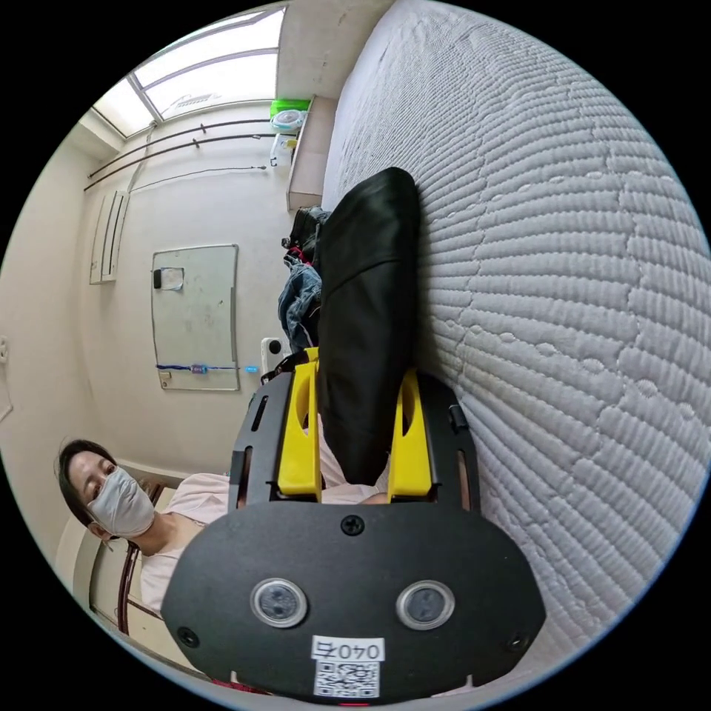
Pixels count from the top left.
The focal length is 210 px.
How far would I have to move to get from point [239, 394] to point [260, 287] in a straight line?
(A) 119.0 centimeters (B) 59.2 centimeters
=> (A) 119.0 centimeters
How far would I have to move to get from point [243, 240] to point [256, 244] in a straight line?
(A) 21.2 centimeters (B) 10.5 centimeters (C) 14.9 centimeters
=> (C) 14.9 centimeters
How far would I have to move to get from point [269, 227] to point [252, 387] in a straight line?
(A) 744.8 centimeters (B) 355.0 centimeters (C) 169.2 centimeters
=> (C) 169.2 centimeters
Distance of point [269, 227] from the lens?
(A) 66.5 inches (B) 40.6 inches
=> (A) 66.5 inches
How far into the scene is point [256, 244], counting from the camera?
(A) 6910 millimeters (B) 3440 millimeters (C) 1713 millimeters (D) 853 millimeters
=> (C) 1713 millimeters
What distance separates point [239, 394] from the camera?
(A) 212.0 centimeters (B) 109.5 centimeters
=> (A) 212.0 centimeters
